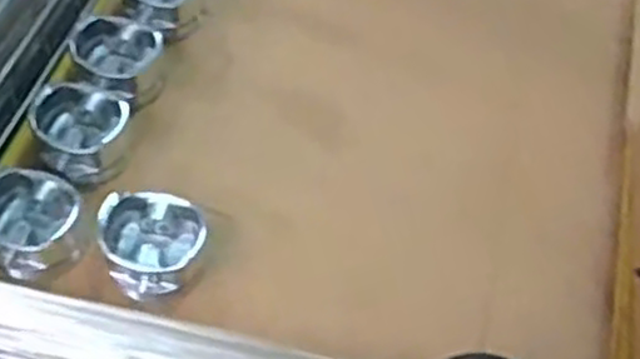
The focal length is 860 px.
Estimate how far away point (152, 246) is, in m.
0.607
